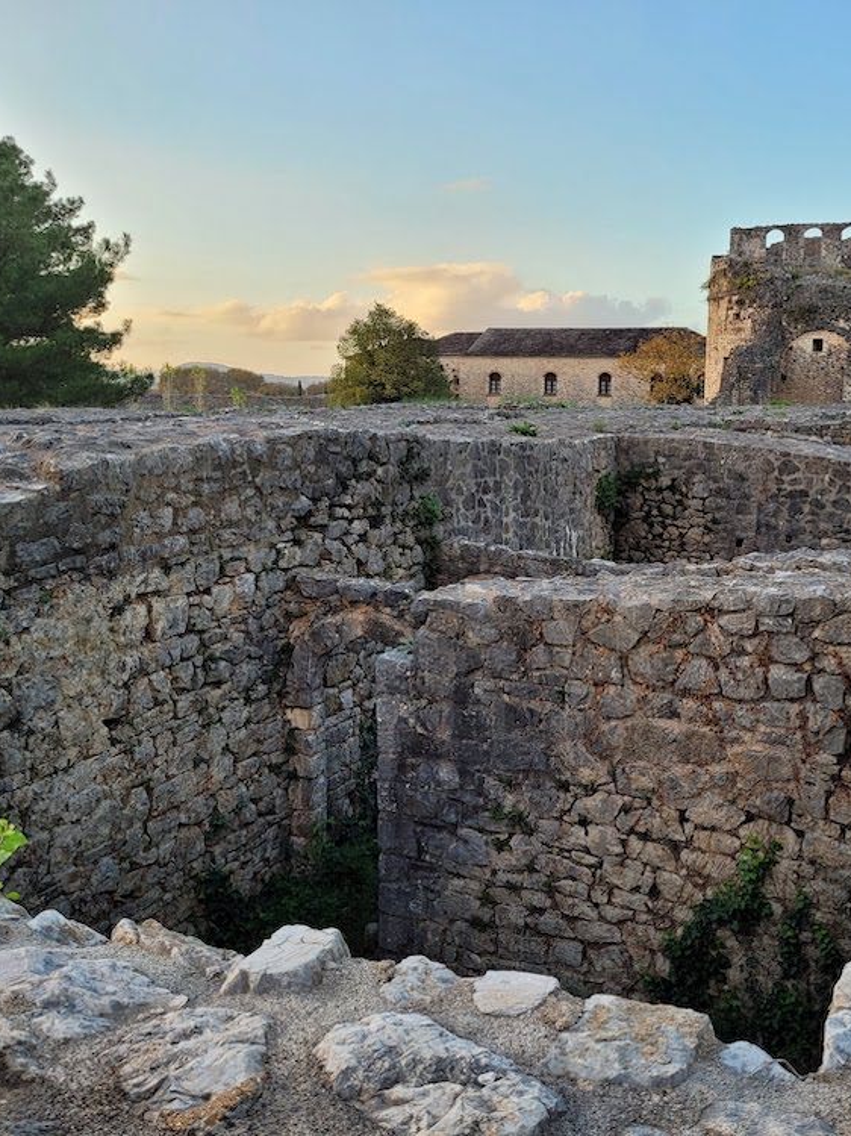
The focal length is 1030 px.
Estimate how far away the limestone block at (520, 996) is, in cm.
230.5
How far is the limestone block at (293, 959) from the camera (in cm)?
237.1
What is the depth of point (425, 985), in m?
2.346
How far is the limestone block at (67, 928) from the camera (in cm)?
262.3
